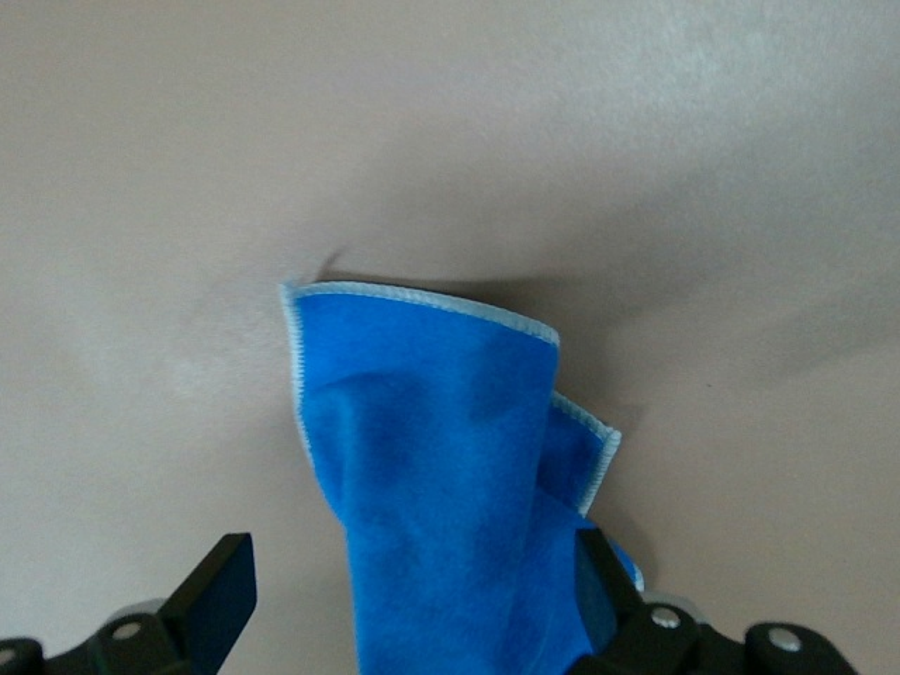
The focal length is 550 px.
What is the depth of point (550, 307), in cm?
21.2
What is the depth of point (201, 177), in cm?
22.5
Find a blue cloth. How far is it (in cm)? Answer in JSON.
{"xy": [460, 471], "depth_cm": 19.8}
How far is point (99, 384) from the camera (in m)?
0.28
